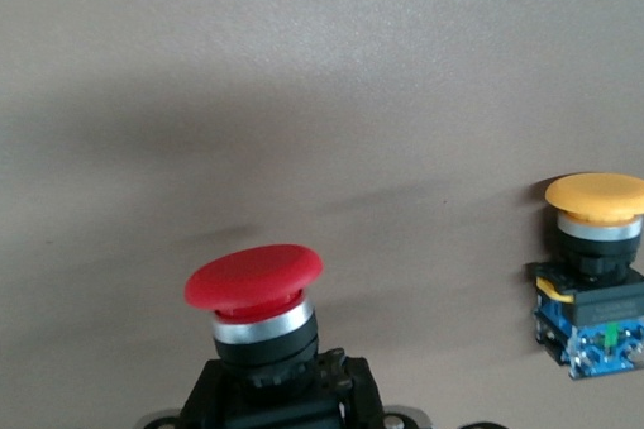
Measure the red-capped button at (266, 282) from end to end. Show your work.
Actual size: about 3.9 cm
Endpoints: (187, 300), (321, 270)
Apparent size = sqrt((321 - 187)^2 + (300 - 270)^2) = 137 px
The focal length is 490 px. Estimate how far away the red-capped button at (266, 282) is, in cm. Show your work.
Distance = focal length * actual size / apparent size = 490 * 3.9 / 137 = 13.9 cm
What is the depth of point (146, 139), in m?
0.18
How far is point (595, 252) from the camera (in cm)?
17.9
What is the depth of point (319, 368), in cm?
14.5
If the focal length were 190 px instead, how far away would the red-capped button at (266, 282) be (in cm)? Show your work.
Distance = focal length * actual size / apparent size = 190 * 3.9 / 137 = 5.4 cm
